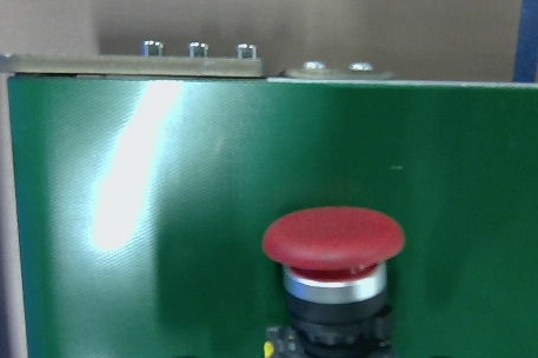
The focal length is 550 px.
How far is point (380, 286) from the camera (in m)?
0.165
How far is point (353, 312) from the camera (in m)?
0.162
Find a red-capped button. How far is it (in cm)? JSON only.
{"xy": [327, 239], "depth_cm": 16.2}
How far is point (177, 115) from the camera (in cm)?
16.4
